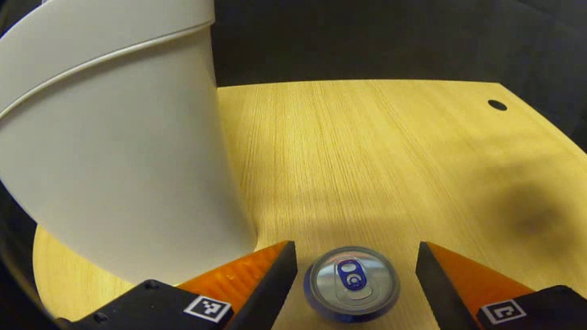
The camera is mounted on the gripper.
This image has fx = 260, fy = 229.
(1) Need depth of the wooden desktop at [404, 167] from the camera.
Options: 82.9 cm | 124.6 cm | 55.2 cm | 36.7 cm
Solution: 36.7 cm
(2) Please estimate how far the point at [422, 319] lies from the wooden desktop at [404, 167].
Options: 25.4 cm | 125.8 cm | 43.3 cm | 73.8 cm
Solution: 25.4 cm
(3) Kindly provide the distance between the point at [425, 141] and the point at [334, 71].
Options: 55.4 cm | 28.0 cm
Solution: 28.0 cm
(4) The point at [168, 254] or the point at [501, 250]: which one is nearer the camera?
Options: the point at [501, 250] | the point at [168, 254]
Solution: the point at [168, 254]
